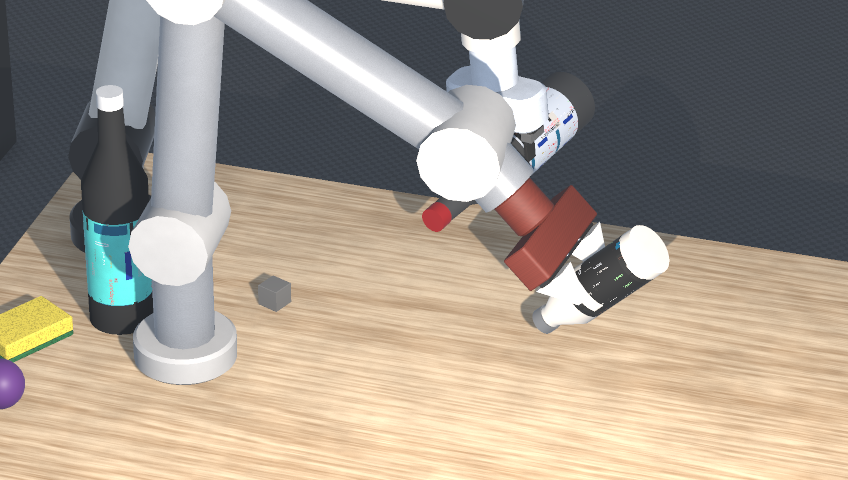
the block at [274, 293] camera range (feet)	9.9
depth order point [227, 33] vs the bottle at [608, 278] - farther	point [227, 33]
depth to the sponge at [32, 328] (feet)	9.6
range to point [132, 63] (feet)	9.8
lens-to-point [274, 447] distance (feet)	9.2
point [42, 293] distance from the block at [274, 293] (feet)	0.9
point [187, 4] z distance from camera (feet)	8.7
